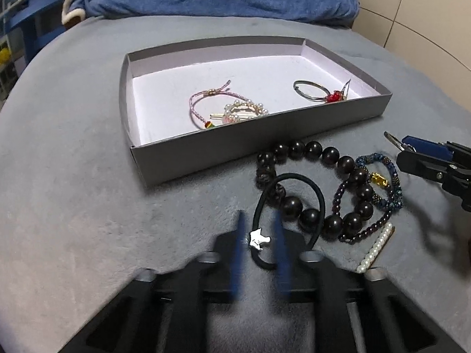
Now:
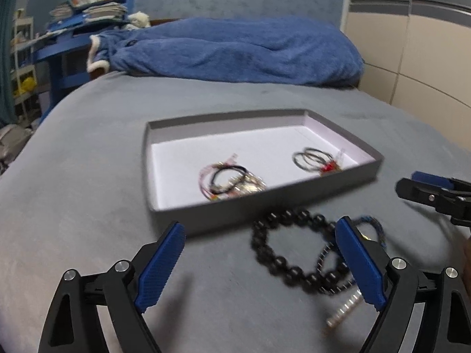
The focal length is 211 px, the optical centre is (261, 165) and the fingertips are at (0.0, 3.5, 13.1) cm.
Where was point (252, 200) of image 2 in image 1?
[254, 128]
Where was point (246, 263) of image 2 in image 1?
[252, 207]
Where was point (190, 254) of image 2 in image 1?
[183, 200]
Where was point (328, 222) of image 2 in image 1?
[341, 156]
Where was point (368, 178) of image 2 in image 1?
[374, 114]
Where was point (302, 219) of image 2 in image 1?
[312, 151]
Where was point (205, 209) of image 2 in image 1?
[197, 140]
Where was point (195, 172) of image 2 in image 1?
[183, 101]
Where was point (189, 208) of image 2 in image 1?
[177, 139]
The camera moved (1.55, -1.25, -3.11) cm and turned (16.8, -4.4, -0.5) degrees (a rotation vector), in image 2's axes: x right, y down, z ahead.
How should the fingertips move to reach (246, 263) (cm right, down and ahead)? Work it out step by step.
Same point in image 1: (252, 207)
Lens distortion: small
With the camera's turn undone = (252, 207) rotated by (-16.8, 4.4, 0.5) degrees = (268, 277)
Shift in x = 268 - 246 = 22 px
Pixels from centre = 268 - 261 = 7 px
Depth = (focal length * move right - pixels from centre * move ahead) / shift = (211 * 1.55 - 7 * (-3.11)) / 22 = (327.05 - (-21.77)) / 22 = 348.82 / 22 = 15.9 cm
Right of the camera ≈ -1.2 cm
Down from the camera ≈ 8.1 cm
Offset = (right, down, depth) - fingertips = (-1.2, 8.1, 15.9) - (0.0, 3.5, 13.1) = (-1.2, 4.6, 2.8) cm
Between the fingers? no
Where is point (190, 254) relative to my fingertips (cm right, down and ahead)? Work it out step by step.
Same point in image 1: (183, 200)
Lens distortion: too large to triangulate
Depth by eye ≈ 14.9 cm
Right of the camera ≈ -5.6 cm
Down from the camera ≈ 7.0 cm
Offset = (right, down, depth) - fingertips = (-5.6, 7.0, 14.9) - (0.0, 3.5, 13.1) = (-5.6, 3.5, 1.8) cm
Between the fingers? no
